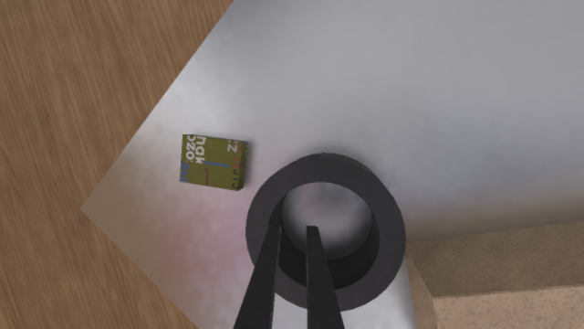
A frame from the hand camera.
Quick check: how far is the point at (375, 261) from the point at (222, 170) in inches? 5.4 inches
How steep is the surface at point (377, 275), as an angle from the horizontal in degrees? 0 deg
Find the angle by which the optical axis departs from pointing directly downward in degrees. 12 deg
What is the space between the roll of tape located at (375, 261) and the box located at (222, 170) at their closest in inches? 0.8 inches
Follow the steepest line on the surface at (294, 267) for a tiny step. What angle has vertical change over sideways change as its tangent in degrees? 90 deg
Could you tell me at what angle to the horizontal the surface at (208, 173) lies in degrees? 0 deg
